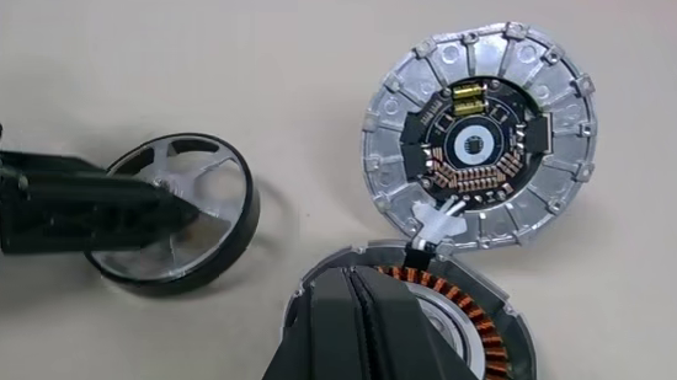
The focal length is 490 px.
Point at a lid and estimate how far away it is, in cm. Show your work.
Location: (479, 123)
Edge pixels: (363, 145), (595, 128)
Size in the image = √((595 − 363)² + (145 − 128)²) = 233 px
Physical size ≈ 8.5 cm
Depth = focal length × physical size / size in the image = 490 × 8.5 / 233 = 17.9 cm
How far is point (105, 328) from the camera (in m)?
0.198
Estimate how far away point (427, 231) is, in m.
0.196
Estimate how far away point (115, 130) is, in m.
0.289
